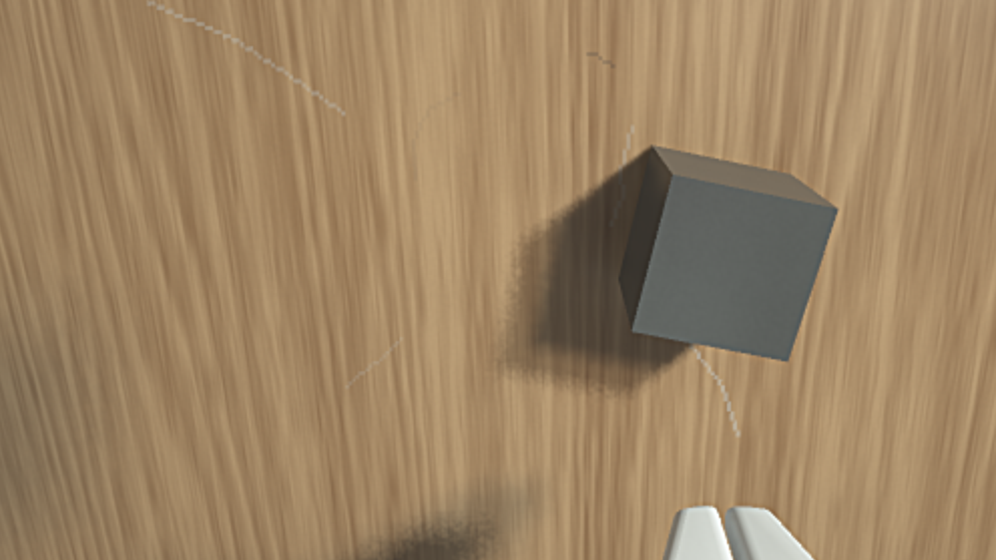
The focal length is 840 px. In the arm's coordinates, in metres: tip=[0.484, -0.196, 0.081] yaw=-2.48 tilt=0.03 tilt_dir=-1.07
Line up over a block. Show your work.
Block: at (723, 253)
Going straight down, the gripper lands at: (672, 374)
Gap right in the picture ≈ 0.003 m
Gap up in the picture ≈ 0.031 m
Picture right, in the arm's axes = (cos(yaw), sin(yaw)) = (cos(-2.48), sin(-2.48)) = (-0.789, -0.614)
Picture up, in the arm's axes = (-sin(yaw), cos(yaw)) = (0.614, -0.789)
Move = gap right × picture right + gap up × picture up = 0.003 × (-0.789, -0.614) + 0.031 × (0.614, -0.789) = (0.017, -0.026) m
Goal = tip + move = (0.484, -0.196) + (0.017, -0.026) = (0.501, -0.222) m
Length of the move = √(0.017² + (-0.026)²) = 0.031 m
Lined up before moving (within 0.02 m)? 0.031 ≥ 0.02, so no
